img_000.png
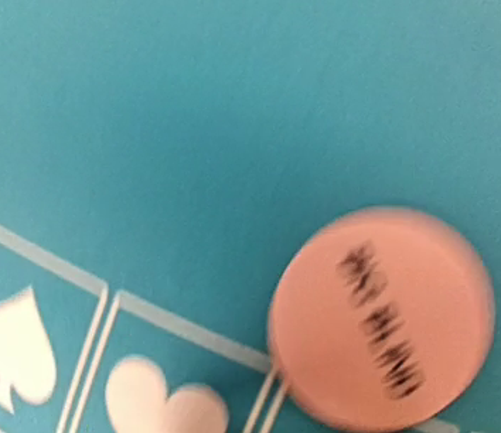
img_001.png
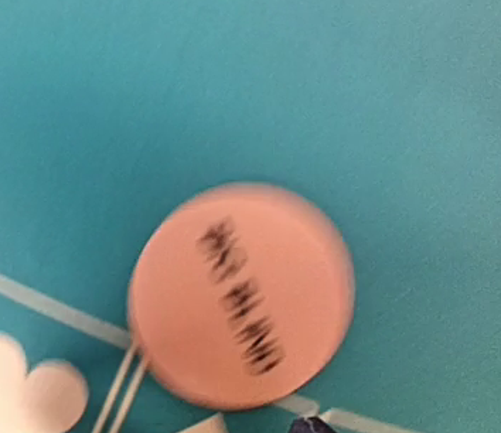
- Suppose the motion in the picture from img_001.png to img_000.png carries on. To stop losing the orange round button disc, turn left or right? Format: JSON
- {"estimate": "right"}
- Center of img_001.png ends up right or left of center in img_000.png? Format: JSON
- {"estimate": "right"}
